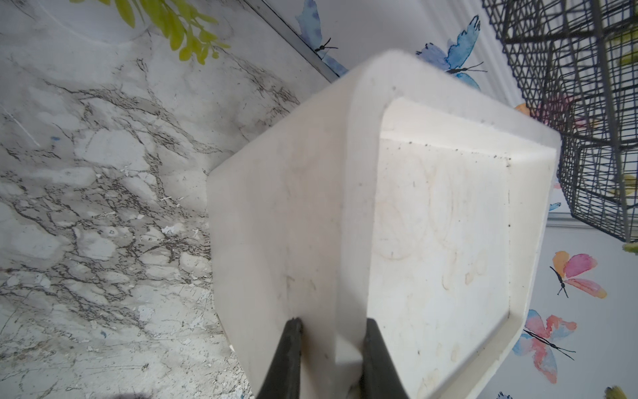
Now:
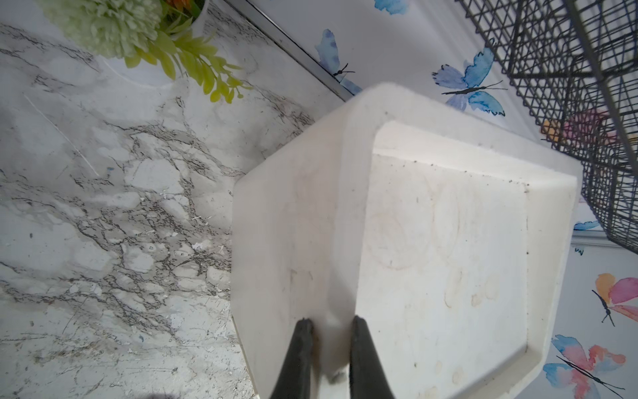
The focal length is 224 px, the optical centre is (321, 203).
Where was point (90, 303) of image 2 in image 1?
[36, 296]
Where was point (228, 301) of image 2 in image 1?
[205, 289]
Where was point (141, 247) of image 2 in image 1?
[99, 231]
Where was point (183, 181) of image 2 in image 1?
[148, 156]
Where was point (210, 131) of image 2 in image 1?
[179, 101]
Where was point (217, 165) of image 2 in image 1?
[189, 140]
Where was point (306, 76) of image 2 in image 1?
[286, 49]
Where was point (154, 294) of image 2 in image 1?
[117, 284]
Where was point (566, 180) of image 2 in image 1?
[546, 152]
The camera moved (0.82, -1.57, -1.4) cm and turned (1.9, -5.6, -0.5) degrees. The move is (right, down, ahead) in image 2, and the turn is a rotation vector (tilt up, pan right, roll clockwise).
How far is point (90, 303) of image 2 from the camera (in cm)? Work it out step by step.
In image 1: (36, 296)
Lens distortion: small, but non-square pixels can throw off triangulation
Estimated depth ≈ 24.7 cm
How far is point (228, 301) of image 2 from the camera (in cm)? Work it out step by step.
In image 1: (205, 289)
Lens distortion: small, but non-square pixels can throw off triangulation
Estimated depth ≈ 31.6 cm
